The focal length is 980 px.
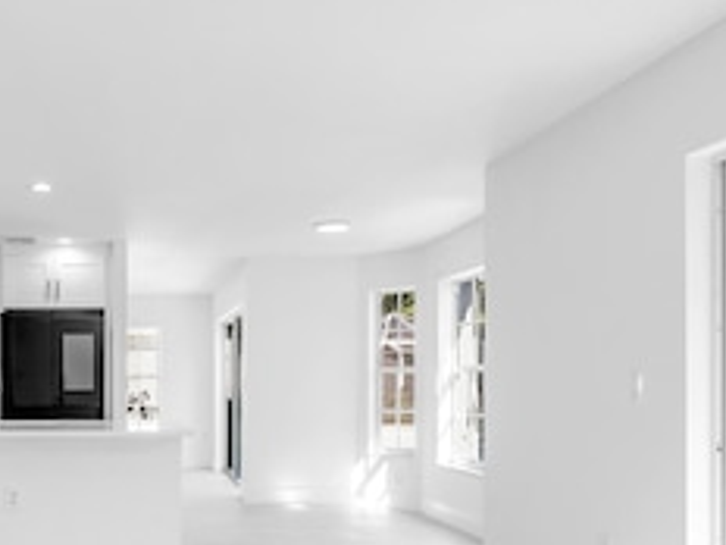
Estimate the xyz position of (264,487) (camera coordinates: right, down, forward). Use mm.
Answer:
(-904, 1975, 8892)

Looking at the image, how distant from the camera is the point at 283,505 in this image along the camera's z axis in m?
8.77

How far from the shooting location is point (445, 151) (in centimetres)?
539

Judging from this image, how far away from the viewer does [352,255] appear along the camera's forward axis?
363 inches

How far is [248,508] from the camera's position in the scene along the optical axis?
8.55 m

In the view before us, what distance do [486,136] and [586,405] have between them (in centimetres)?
140

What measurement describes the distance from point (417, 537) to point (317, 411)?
6.87 feet

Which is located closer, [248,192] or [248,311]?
[248,192]

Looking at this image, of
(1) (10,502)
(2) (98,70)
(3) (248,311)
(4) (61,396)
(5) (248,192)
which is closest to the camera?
(2) (98,70)

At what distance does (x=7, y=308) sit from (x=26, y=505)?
313 cm

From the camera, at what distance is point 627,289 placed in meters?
4.30

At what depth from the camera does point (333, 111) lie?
177 inches

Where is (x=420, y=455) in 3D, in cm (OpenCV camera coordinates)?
(47, 161, 873)

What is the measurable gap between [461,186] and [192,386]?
6593mm

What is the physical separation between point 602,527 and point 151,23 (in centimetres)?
277

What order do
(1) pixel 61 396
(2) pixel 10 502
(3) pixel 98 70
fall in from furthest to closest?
(1) pixel 61 396 → (2) pixel 10 502 → (3) pixel 98 70

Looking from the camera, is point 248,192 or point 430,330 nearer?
point 248,192

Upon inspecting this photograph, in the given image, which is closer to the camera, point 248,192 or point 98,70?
point 98,70

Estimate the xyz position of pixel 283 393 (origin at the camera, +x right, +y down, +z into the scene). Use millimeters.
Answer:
(-748, 1115, 9034)

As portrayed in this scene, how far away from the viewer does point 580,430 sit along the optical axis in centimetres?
459

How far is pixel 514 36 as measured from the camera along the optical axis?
3700mm

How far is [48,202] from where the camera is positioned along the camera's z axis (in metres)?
6.16

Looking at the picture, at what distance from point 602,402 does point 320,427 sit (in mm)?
4937
